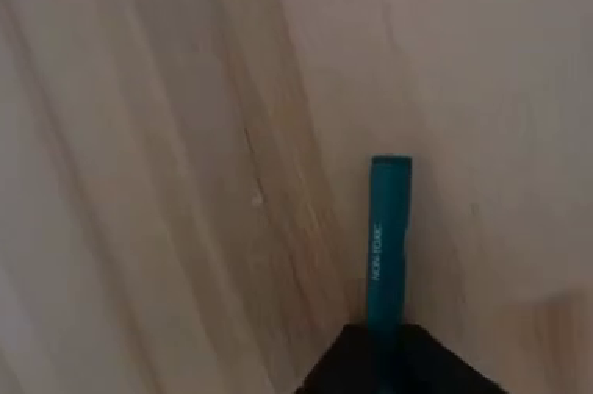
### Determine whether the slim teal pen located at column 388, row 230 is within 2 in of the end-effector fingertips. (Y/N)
Y.

